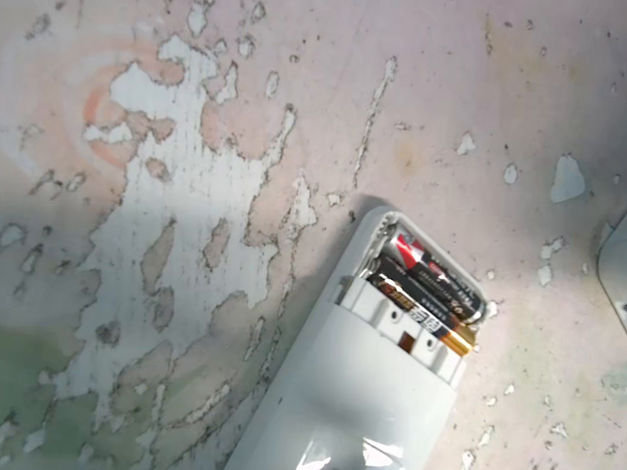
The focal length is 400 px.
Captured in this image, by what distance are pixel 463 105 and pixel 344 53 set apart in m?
0.048

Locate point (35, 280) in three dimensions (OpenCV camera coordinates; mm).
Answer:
(-67, 11, 94)

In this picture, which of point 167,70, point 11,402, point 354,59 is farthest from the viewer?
point 354,59

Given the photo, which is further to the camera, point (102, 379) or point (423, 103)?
point (423, 103)

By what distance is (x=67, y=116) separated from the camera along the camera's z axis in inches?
3.96

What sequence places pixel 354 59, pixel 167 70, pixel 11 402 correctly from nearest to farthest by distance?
pixel 11 402 < pixel 167 70 < pixel 354 59

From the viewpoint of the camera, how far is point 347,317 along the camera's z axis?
109mm

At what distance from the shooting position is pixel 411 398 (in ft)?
0.368

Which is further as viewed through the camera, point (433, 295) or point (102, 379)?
point (433, 295)

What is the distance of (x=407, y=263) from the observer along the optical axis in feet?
0.394

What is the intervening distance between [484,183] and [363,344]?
8.0 centimetres

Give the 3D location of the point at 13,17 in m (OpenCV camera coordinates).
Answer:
(-0.069, -0.046, 0.099)

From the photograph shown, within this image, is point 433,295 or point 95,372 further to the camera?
point 433,295

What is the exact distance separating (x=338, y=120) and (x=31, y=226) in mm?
88

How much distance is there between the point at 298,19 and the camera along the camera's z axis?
4.99 inches

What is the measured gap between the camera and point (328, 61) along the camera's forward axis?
0.130 meters

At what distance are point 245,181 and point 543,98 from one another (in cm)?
12.6

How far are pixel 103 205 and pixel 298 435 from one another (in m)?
0.075

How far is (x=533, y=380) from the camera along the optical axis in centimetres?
15.5

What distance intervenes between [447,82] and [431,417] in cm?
10.7

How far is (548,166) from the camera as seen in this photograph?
0.540 ft

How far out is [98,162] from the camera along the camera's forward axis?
0.335 feet

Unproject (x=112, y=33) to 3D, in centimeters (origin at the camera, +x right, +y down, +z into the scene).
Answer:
(-5.0, -4.6, 10.6)
